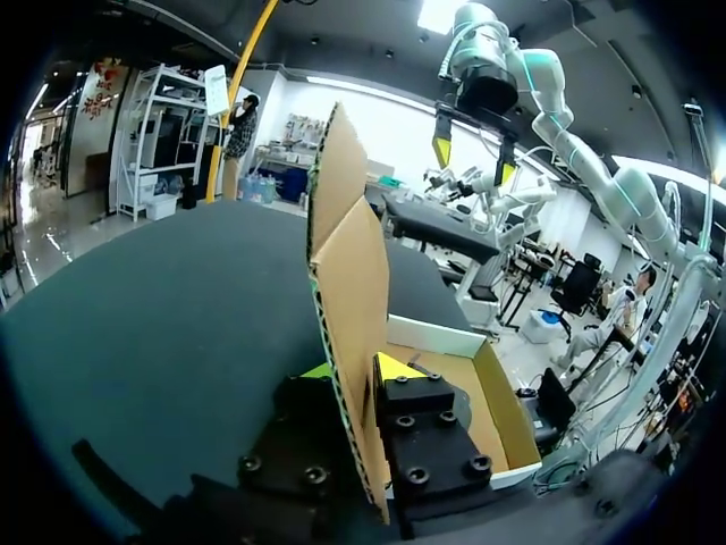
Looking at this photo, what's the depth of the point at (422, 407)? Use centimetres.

7

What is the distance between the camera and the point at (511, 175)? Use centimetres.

27

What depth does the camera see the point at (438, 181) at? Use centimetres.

200

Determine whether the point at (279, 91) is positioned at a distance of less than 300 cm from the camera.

no

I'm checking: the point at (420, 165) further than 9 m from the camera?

no

